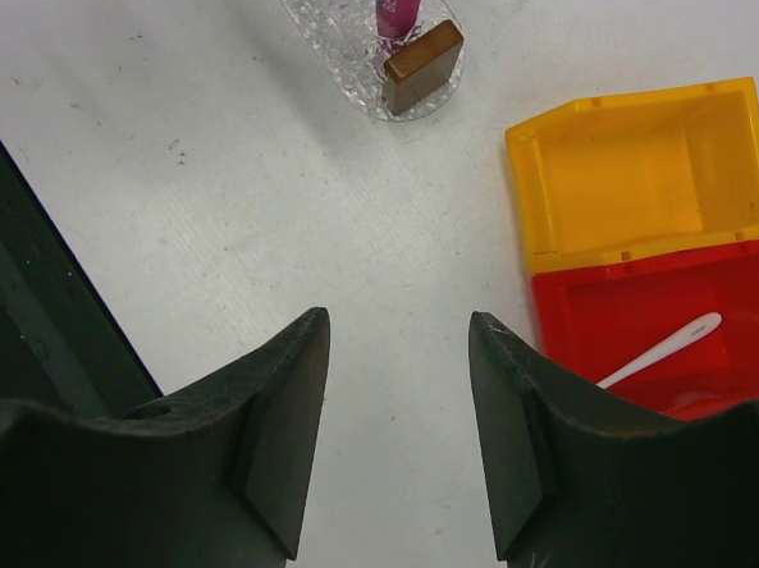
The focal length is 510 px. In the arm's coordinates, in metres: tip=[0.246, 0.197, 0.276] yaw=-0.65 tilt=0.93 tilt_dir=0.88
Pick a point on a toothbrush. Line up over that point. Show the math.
Toothbrush: pixel (709, 321)
Spot straight below the gripper: (381, 302)
Error right in the picture ≈ 0.278 m
Error up in the picture ≈ -0.015 m
Picture right, in the arm's axes = (cos(yaw), sin(yaw)) = (cos(-0.65), sin(-0.65)) = (0.796, -0.605)
Picture up, in the arm's axes = (-sin(yaw), cos(yaw)) = (0.605, 0.796)
Move = error right * picture right + error up * picture up = 0.278 * (0.796, -0.605) + (-0.015) * (0.605, 0.796) = (0.212, -0.180) m
New position = tip + move = (0.246, 0.197) + (0.212, -0.180) = (0.458, 0.017) m
Length of the move = sqrt(0.212^2 + (-0.180)^2) = 0.278 m
Lined up before the move (within 0.02 m)? 0.278 >= 0.02, so no
